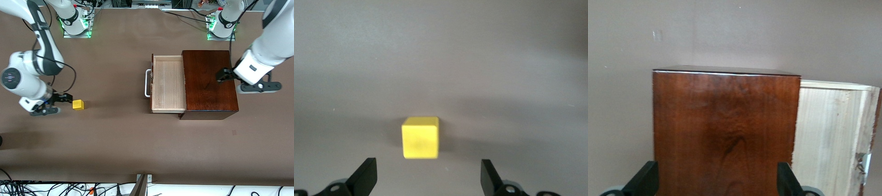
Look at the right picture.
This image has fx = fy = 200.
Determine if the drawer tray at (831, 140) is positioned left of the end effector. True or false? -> false
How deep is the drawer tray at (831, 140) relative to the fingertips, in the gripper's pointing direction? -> 300 millimeters
